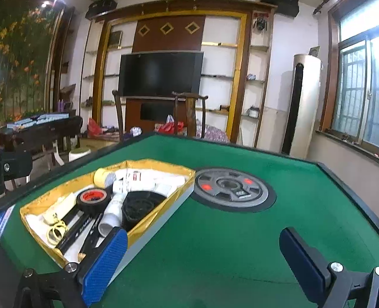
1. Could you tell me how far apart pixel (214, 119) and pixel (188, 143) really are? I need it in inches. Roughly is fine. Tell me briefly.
Going straight from pixel (214, 119) to pixel (188, 143) covers 67 in.
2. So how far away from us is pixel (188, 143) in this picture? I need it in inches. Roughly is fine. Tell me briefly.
The camera is separated from pixel (188, 143) by 31 in.
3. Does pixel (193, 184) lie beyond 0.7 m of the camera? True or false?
false
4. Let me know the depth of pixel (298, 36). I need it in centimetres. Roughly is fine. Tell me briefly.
Pixel (298, 36) sits 178 cm from the camera.
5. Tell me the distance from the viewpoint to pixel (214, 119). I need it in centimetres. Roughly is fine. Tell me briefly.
The distance between the lens and pixel (214, 119) is 239 cm.
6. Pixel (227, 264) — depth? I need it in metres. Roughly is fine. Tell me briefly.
Seen from the camera, pixel (227, 264) lies at a depth of 0.20 m.
